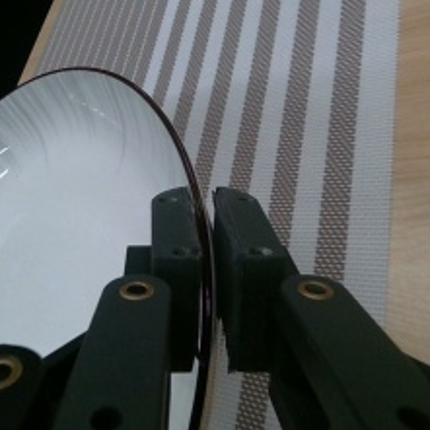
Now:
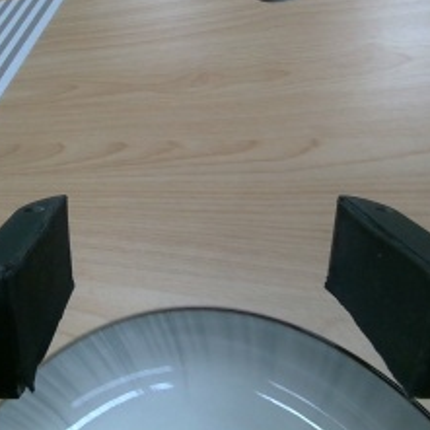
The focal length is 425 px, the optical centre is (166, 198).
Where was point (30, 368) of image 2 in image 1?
on the gripper
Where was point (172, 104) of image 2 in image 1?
out of view
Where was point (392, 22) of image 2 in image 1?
out of view
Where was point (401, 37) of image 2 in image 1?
out of view
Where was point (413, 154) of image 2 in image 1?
out of view
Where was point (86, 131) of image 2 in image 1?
out of view
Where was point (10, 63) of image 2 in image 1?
out of view
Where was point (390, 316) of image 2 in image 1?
on the gripper
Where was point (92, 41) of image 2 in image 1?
out of view
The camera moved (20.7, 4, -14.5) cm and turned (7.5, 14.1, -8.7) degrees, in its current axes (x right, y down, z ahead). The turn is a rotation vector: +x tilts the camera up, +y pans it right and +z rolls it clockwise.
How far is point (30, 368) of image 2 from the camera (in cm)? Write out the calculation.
Match in image 1: it moves with the camera, so can't triangulate
Depth by eye ≈ 7.6 cm
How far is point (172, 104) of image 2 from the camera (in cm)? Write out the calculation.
Match in image 1: out of view, so can't triangulate
Depth by eye ≈ 28.3 cm
